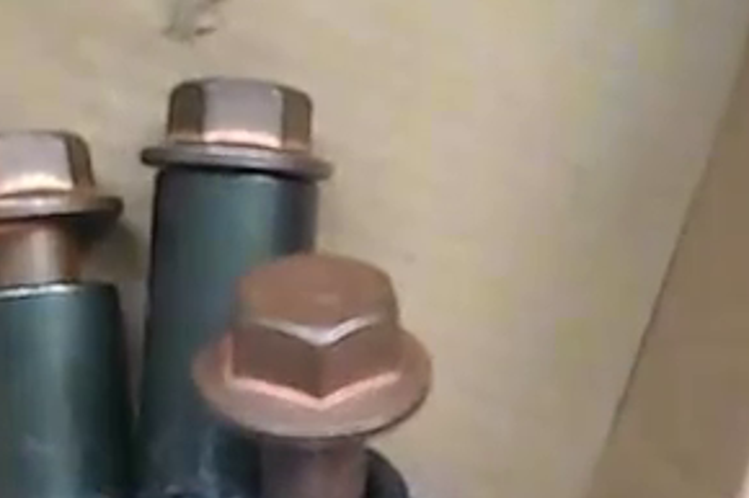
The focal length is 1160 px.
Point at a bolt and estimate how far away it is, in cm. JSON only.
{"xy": [19, 187], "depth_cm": 12.1}
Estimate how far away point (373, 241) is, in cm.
13.7
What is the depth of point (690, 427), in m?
0.121
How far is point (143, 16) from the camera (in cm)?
13.6
